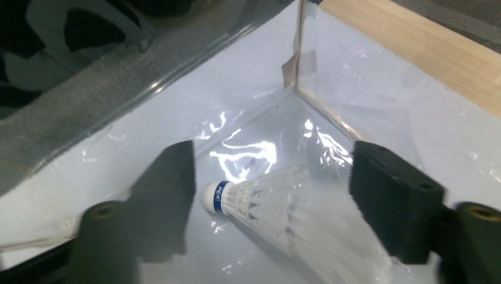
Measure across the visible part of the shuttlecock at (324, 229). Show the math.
True size: about 12.1 cm
Edge pixels: (244, 181), (389, 269)
Size in the image = sqrt((389 - 244)^2 + (269 - 181)^2) = 170 px
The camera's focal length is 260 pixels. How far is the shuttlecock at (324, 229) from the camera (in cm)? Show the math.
Distance from the camera = focal length * true size / size in the image = 260 * 12.1 / 170 = 18.5 cm
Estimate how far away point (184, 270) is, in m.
0.19
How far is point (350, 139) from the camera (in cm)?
22.6
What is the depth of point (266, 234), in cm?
19.8
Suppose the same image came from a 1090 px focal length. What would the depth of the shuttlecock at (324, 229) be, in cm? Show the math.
Distance from the camera = focal length * true size / size in the image = 1090 * 12.1 / 170 = 77.6 cm
